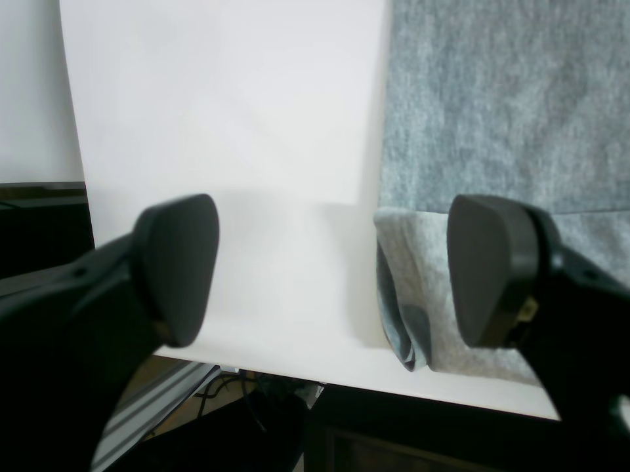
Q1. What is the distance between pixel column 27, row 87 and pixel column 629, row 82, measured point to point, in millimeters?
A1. 570 millimeters

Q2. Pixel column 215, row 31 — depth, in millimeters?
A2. 239 millimeters

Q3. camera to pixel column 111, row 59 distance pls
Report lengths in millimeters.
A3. 275 millimeters

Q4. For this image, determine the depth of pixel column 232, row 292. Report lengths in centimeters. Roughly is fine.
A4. 27 centimeters

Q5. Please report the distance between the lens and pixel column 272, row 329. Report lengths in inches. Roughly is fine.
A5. 10 inches

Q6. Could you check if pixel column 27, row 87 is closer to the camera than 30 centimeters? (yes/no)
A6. No

